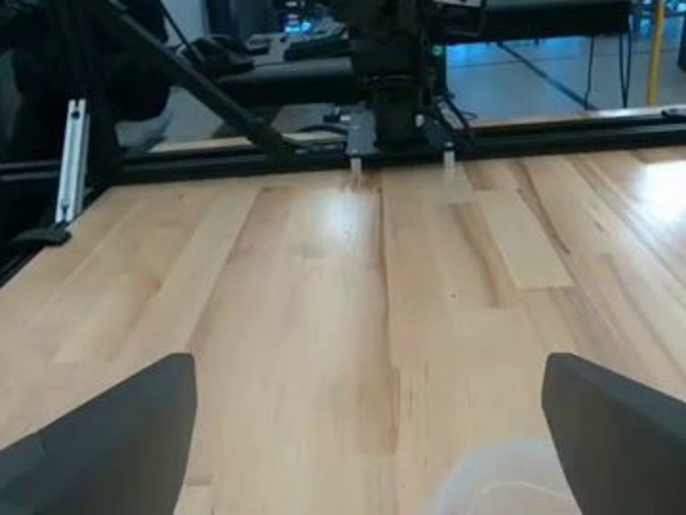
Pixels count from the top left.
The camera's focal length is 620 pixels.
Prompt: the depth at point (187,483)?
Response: 30.3 centimeters.

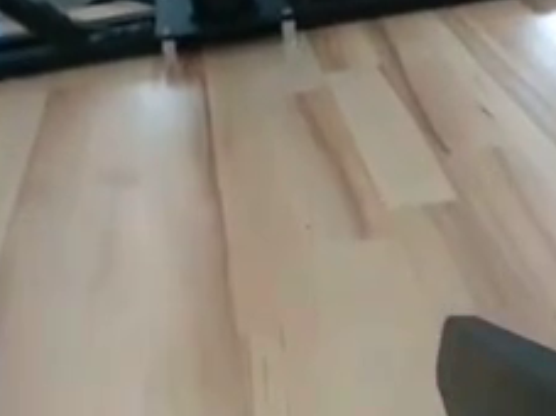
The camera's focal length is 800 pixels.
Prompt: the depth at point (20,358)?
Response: 38.6 centimeters.

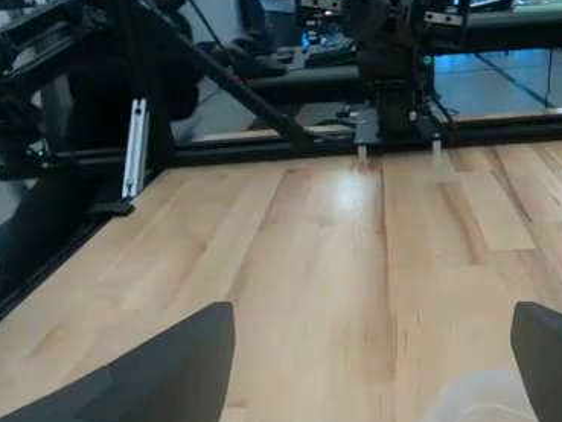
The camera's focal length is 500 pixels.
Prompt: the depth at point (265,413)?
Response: 29.7 centimeters.

